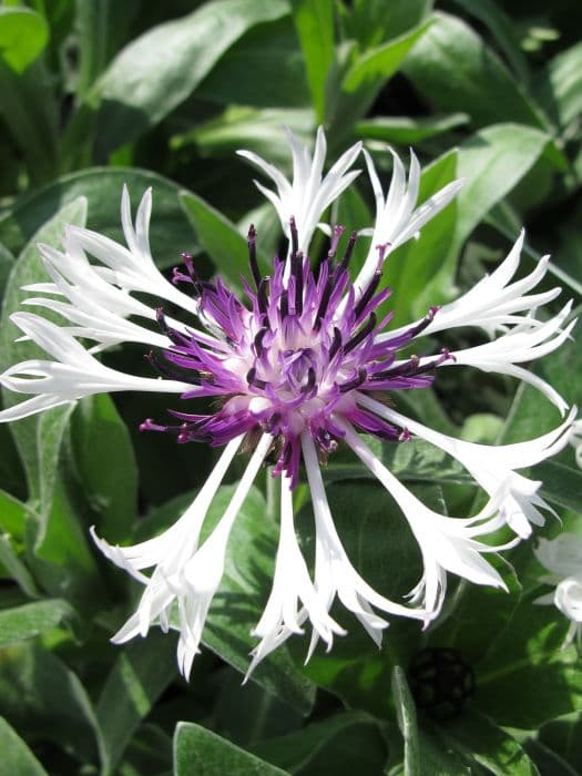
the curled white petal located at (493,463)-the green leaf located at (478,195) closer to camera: the curled white petal
